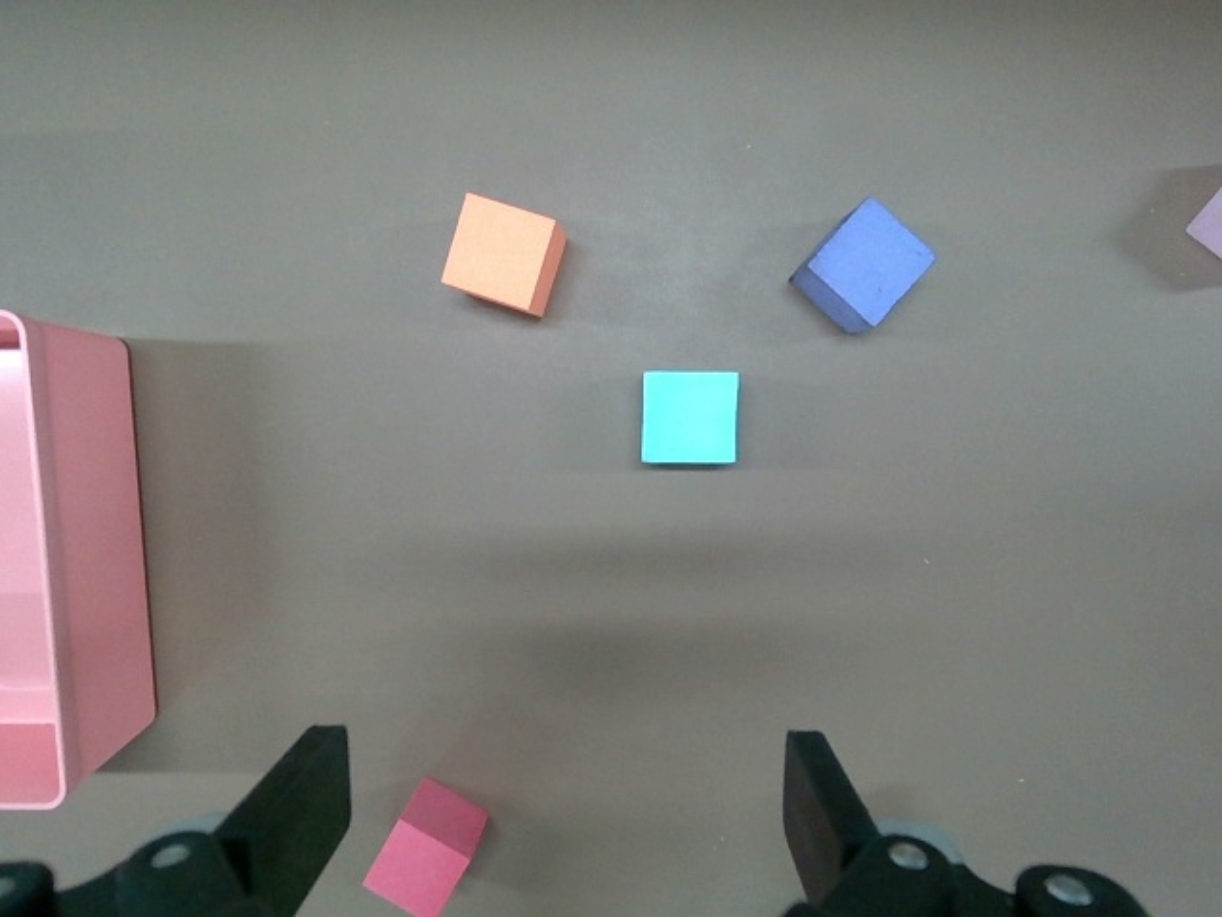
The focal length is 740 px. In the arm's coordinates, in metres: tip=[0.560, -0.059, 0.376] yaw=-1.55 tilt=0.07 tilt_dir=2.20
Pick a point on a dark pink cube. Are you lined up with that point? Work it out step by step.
Dark pink cube: pixel (428, 847)
Spot straight below the gripper: (632, 485)
Gap right in the image ≈ -0.144 m
Gap up in the image ≈ -0.242 m
Image right, in the arm's axes = (cos(yaw), sin(yaw)) = (cos(-1.55), sin(-1.55)) = (0.021, -1.000)
Image up, in the arm's axes = (-sin(yaw), cos(yaw)) = (1.000, 0.021)
Move = gap right * image right + gap up * image up = -0.144 * (0.021, -1.000) + (-0.242) * (1.000, 0.021) = (-0.245, 0.139) m
Target = tip + move = (0.560, -0.059) + (-0.245, 0.139) = (0.315, 0.080) m
Distance to move = sqrt((-0.245)^2 + 0.139^2) = 0.282 m
Lined up (within 0.02 m)? 0.282 >= 0.02, so no
